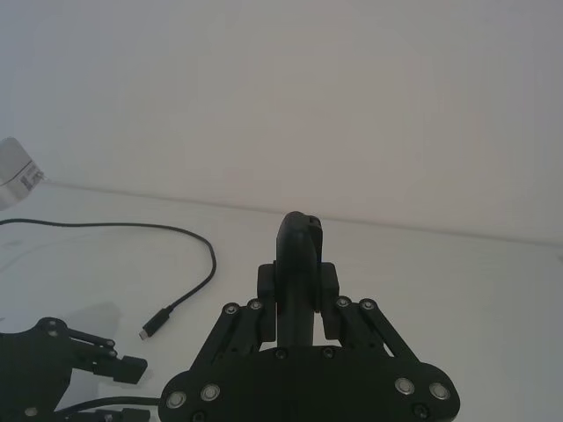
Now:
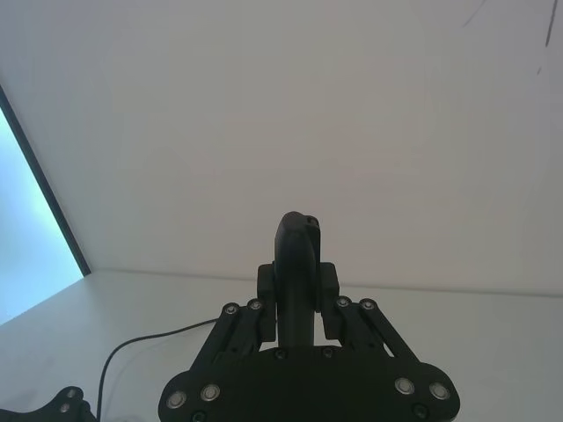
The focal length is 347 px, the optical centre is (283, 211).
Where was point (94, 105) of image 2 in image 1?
out of view
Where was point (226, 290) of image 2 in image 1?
[138, 201]
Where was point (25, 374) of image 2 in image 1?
out of view
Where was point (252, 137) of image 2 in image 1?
[199, 29]
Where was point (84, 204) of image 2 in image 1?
out of view
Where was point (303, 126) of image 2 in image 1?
[260, 27]
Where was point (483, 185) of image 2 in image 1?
[417, 124]
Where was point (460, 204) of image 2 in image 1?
[394, 139]
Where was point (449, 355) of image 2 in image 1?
[368, 268]
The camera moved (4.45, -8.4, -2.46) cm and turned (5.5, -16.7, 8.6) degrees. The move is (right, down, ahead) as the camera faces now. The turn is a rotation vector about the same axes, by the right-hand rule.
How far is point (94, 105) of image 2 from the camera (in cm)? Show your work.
Match in image 1: out of view, so can't triangulate
Depth ≈ 67.4 cm
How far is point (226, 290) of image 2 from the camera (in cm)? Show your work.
Match in image 1: (138, 201)
Lens distortion: small
With the camera's turn undone = (138, 201) rotated by (-5.5, 16.7, -8.6) degrees = (249, 247)
Parallax in y = 247 - 290 = -43 px
Pixels from centre = 247 - 211 = 36 px
Depth = (focal length × move down - pixels from centre × move ahead) / parallax = (347 × (-8.4) - 36 × (-2.46)) / (-43) = (-2914.8 - (-88.56)) / (-43) = -2826.24 / (-43) = 65.7 cm
